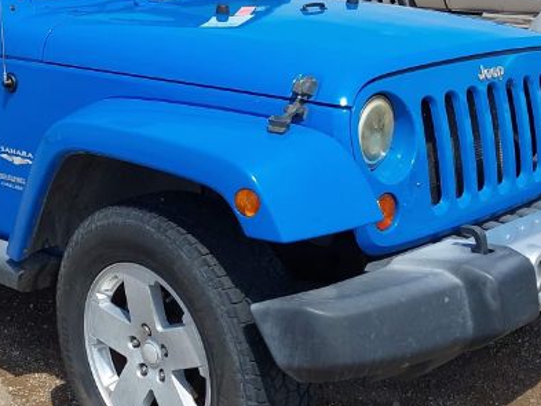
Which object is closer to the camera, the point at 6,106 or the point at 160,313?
the point at 160,313

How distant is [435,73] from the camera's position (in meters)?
2.84

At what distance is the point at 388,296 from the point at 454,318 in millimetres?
188

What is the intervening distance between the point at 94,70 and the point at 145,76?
0.70 ft

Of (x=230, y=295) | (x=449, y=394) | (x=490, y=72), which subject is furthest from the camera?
(x=449, y=394)

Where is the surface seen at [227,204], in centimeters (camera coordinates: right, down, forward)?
(-12, 0, 269)

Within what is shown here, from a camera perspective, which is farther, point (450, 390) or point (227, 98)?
point (450, 390)

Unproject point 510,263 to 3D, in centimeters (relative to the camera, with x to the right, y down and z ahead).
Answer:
(63, 16, 264)

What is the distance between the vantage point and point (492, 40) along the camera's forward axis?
3130 millimetres

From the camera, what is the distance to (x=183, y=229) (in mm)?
2685

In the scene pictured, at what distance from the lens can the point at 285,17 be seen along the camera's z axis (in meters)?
3.25

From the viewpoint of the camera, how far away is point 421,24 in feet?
10.6

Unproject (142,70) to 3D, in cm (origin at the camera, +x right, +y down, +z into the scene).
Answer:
(-39, -41, 291)

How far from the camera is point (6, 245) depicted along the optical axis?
3376mm

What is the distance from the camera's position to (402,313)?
2441mm

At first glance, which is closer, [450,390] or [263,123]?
[263,123]

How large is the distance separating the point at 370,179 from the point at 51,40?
122 cm

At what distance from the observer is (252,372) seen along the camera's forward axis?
2566mm

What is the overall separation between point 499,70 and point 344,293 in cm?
103

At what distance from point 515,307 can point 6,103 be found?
5.95 ft

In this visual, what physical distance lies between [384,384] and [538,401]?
1.79 feet

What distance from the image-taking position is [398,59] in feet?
8.99

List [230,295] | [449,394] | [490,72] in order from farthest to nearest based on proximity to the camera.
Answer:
1. [449,394]
2. [490,72]
3. [230,295]
